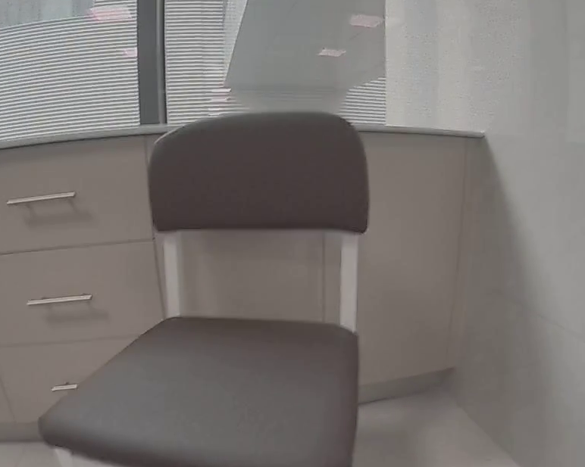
Estimate depth: the surface at x=289, y=197.
Answer:
65.5 cm
In this photo, does the surface at x=312, y=156 lie less than 30 cm from the point the shot was taken from?
Answer:
no
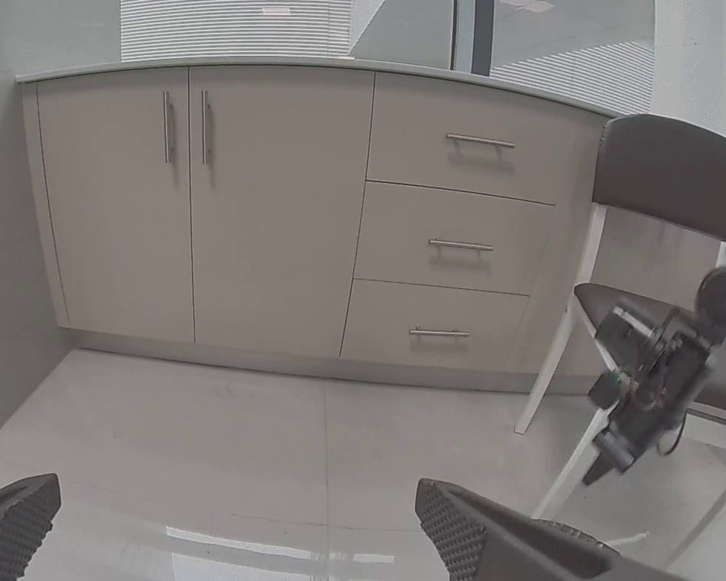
Estimate depth: the surface at x=464, y=88.
Answer:
75.6 cm
In this photo, does the surface at x=73, y=549 lie less than 27 cm from the point the shot was taken from?
Answer:
no
